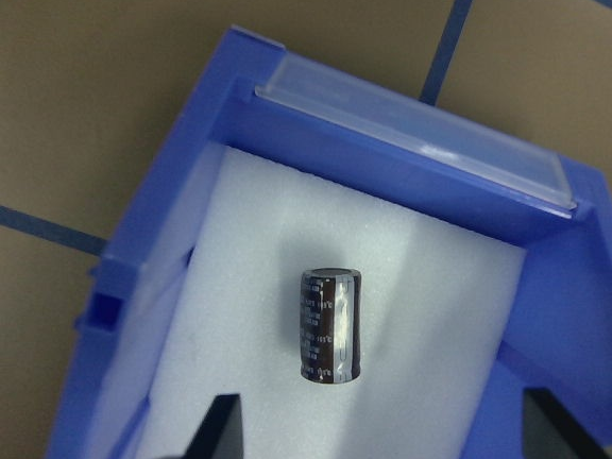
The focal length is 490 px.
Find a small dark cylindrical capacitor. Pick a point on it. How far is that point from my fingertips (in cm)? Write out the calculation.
Where the fingertips would meet: pixel (379, 404), depth: about 16.0 cm
Small dark cylindrical capacitor: pixel (329, 291), depth: about 22.7 cm
Ahead = object depth - fingertip depth = 22.7 - 16.0 = 6.7 cm
Right of the fingertips: about -1.8 cm
Down from the fingertips: about -2.7 cm
Distance = sqrt(ahead^2 + right^2 + down^2) = sqrt(6.7^2 + (-1.8)^2 + (-2.7)^2) = 7.4 cm
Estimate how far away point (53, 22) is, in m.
0.237
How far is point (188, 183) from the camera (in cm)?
17.4
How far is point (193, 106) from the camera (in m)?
0.186
